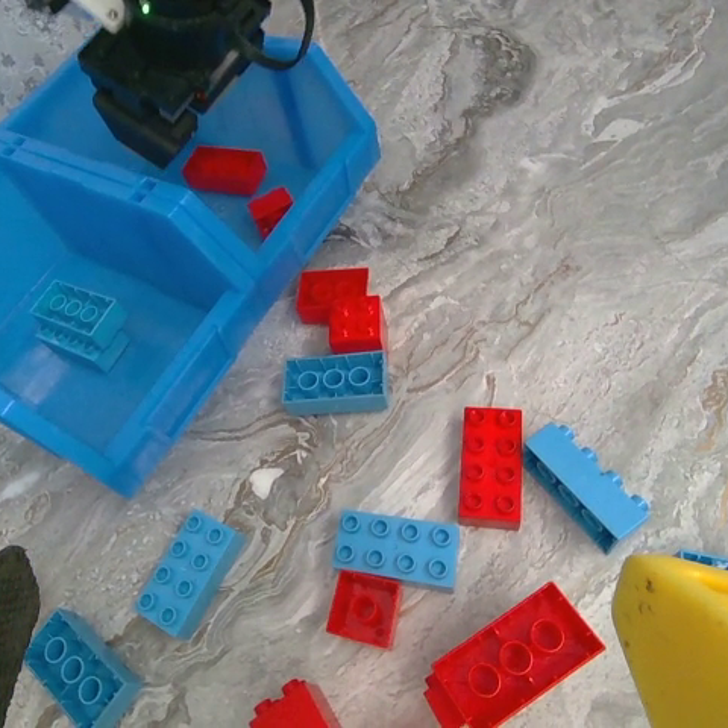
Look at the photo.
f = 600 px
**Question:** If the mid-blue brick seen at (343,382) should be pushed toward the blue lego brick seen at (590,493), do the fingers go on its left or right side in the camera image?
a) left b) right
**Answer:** a

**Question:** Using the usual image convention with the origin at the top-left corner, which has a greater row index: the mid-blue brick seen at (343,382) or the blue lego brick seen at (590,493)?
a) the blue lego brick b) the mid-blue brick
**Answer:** a

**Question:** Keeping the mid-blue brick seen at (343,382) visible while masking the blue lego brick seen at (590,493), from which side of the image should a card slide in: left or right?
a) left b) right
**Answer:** b

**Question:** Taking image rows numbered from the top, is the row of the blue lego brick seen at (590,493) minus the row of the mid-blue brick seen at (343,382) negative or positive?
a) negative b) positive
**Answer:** b

